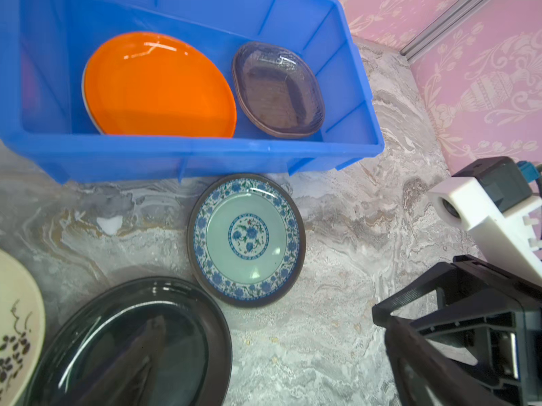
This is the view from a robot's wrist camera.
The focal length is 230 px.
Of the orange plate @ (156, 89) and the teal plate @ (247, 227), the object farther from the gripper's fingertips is the orange plate.
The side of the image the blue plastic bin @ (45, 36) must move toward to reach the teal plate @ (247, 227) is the right.
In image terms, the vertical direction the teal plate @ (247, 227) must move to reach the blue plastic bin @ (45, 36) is up.
